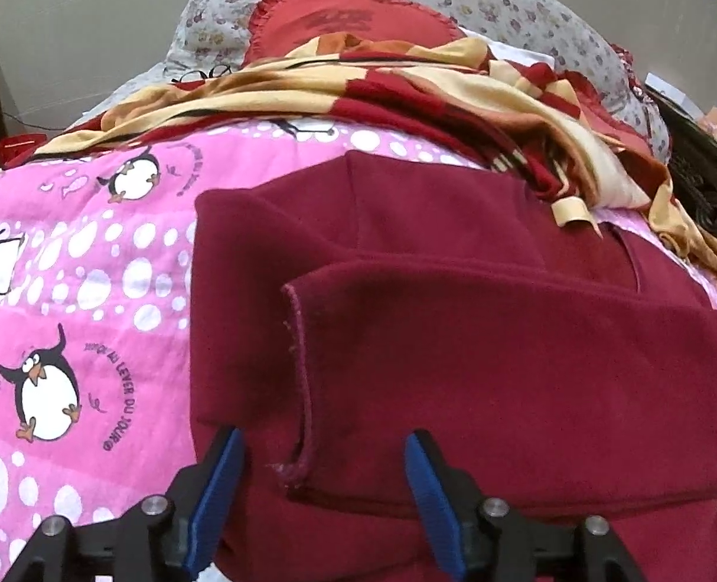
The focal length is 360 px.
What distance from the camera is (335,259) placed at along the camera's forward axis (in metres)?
0.131

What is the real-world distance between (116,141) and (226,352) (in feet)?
0.747

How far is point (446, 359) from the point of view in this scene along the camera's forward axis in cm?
13.1

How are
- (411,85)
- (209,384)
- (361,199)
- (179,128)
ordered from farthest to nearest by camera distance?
(411,85)
(179,128)
(361,199)
(209,384)

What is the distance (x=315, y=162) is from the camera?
0.204 metres

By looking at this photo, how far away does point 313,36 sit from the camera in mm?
490

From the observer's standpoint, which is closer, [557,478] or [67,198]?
[557,478]

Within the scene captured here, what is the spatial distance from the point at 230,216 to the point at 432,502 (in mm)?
110

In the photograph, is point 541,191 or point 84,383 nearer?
point 84,383

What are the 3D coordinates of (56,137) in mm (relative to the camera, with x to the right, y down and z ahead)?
(-277, -163, 234)

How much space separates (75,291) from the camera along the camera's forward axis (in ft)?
0.469

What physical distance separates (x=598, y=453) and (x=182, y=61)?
3.015 ft

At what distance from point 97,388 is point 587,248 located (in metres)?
0.280

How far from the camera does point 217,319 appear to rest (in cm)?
11.9

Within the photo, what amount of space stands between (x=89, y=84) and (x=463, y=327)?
139.6cm

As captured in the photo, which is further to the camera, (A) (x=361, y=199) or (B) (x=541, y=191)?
(B) (x=541, y=191)

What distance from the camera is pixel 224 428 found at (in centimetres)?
10.3

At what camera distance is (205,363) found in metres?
0.116

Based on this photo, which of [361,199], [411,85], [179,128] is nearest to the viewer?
[361,199]

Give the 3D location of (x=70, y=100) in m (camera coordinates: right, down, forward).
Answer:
(-0.984, -0.748, 0.856)

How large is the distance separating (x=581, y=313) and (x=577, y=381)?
3.3 cm

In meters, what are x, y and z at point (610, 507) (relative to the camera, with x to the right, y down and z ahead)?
(0.126, 0.096, 0.119)

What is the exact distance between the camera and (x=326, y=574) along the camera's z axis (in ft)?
0.291
